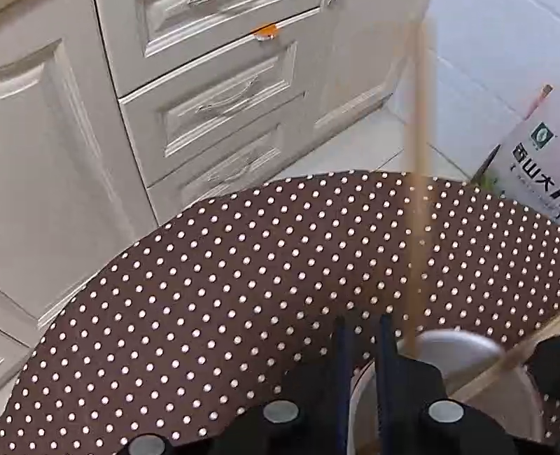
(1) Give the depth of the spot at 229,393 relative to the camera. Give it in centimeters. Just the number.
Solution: 23.8
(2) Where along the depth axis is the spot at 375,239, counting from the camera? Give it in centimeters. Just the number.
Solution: 29.1
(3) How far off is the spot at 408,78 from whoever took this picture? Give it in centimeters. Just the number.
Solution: 114.0
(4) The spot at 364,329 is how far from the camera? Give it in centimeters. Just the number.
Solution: 26.0
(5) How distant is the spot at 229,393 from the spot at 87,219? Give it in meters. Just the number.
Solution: 0.559
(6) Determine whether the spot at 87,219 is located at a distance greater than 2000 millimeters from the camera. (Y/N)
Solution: N
